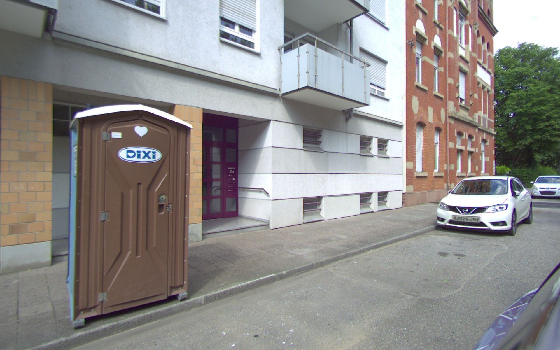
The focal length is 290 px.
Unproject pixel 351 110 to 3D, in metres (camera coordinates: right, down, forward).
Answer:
(2.54, -1.98, 9.72)

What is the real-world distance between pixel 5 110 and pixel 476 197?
10090 millimetres

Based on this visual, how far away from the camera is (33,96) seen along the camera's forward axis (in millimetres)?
4461

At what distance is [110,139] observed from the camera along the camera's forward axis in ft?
9.70

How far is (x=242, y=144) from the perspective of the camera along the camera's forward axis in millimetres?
8709

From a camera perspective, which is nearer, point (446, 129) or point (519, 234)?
point (519, 234)

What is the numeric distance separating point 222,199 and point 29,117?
4853mm

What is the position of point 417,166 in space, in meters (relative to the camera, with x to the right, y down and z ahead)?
(6.67, -0.23, 13.66)

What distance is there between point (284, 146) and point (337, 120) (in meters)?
2.63

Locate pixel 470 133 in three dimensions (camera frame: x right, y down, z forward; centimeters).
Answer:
(1252, -236, 1862)

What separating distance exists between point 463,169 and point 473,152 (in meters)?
2.35

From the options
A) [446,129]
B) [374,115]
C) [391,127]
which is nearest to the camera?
[374,115]

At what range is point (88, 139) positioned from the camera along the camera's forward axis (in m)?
2.89

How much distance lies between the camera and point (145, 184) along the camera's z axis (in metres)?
3.19

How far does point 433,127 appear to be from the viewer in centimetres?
1482

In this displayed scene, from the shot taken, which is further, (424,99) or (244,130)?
(424,99)

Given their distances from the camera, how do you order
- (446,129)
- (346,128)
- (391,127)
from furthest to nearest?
(446,129)
(391,127)
(346,128)

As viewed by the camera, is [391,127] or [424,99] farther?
[424,99]

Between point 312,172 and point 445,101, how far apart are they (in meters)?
11.7

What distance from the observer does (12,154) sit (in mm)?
4324

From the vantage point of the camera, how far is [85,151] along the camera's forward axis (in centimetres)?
287

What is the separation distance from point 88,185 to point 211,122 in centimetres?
554

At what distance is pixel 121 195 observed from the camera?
3044mm
